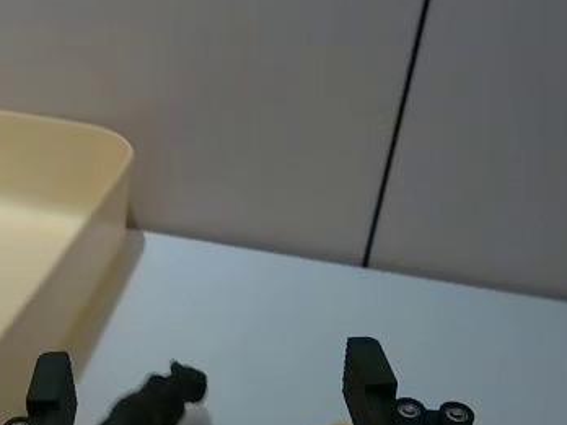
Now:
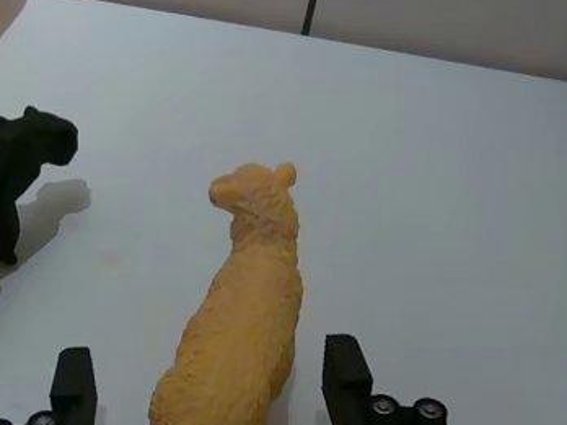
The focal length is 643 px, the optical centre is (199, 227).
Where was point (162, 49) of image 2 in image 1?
[254, 286]
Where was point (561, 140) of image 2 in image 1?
out of view
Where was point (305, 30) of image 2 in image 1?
[365, 262]
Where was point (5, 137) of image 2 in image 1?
[164, 393]
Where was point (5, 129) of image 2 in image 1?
[164, 387]
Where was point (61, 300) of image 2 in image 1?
out of view
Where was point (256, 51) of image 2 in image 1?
[328, 285]
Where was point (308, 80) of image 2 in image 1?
[371, 311]
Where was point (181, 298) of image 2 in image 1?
out of view
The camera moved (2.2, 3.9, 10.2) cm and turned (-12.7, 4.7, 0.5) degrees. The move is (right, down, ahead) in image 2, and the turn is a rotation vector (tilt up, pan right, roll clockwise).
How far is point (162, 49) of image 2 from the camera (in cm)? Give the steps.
Same point in image 1: (254, 286)
Lens distortion: small
With the camera's turn undone = (254, 286) rotated by (12.7, -4.7, -0.5) degrees = (201, 143)
Disparity in y = 143 − 49 = 94 px
Pixels from centre = 143 − 227 = -84 px
Depth = (focal length × move down − pixels from centre × move ahead) ÷ disparity = (643 × 3.9 − (-84) × 10.2) ÷ 94 = (2507.7 − (-856.8)) ÷ 94 = 3364.5 ÷ 94 = 35.8 cm
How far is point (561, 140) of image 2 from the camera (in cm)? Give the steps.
Same point in image 1: out of view, so can't triangulate
Depth by eye ≈ 34.7 cm
